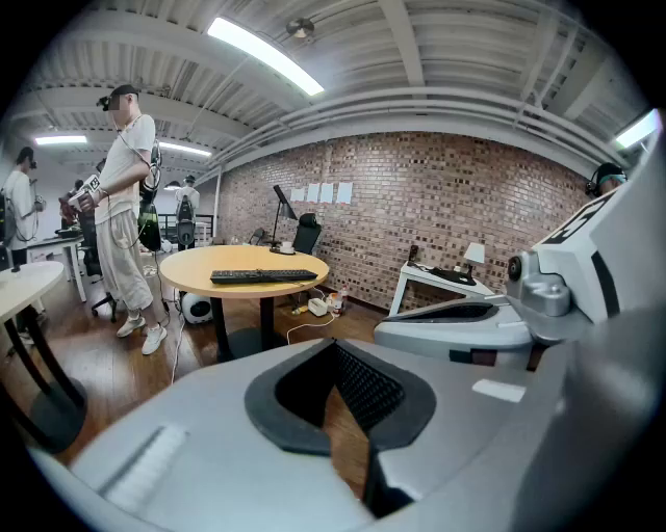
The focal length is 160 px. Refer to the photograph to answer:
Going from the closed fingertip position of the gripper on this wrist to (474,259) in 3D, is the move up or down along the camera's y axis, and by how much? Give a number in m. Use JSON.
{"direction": "up", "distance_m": 0.097}

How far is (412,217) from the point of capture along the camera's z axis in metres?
1.718

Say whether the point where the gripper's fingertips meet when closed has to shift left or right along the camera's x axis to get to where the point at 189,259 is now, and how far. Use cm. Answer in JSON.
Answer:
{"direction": "left", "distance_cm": 82.4}

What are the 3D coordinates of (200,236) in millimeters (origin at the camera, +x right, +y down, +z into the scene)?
(-3814, -785, 3739)

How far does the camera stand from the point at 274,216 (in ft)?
9.513

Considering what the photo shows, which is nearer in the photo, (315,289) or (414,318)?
(414,318)

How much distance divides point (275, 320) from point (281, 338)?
0.950ft

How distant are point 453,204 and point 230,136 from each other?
160.87 inches

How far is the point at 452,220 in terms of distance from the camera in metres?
1.499

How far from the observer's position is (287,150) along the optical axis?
256.1 cm

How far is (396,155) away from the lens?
5.521 feet

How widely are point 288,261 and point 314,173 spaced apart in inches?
76.57

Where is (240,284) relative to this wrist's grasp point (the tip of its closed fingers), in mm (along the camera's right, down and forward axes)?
(-357, 27, 441)

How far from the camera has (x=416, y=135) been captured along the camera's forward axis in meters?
1.514

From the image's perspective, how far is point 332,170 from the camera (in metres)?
2.158

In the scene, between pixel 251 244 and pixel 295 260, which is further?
pixel 251 244

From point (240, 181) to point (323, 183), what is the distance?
8.731ft

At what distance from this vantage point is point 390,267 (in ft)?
6.332

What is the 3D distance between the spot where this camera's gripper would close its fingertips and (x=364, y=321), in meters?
1.867

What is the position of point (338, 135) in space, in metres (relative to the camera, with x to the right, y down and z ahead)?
(0.102, -1.974, 2.025)

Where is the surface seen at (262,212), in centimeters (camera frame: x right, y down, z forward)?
(-146.2, -107.8, 307.5)

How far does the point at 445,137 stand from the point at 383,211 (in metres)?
1.258

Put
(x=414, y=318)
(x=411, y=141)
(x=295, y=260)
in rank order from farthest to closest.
(x=411, y=141), (x=295, y=260), (x=414, y=318)

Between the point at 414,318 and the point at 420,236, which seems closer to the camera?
the point at 414,318

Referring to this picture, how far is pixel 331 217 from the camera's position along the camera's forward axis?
7.424 ft

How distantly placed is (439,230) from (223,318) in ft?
7.412

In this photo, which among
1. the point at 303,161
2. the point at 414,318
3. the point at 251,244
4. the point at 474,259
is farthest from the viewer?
the point at 251,244
